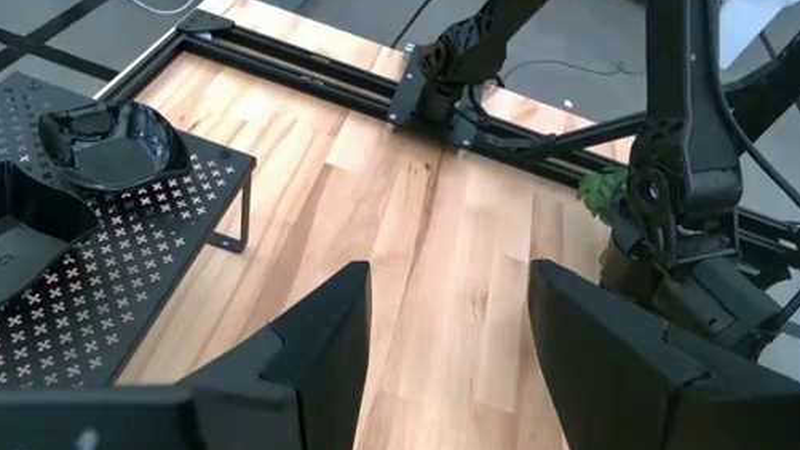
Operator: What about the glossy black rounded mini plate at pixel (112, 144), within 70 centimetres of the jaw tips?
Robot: yes
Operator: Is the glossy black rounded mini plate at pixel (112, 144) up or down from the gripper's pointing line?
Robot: down
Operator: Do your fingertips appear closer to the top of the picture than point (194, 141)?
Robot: no
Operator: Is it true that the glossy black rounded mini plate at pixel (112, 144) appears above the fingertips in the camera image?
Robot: yes
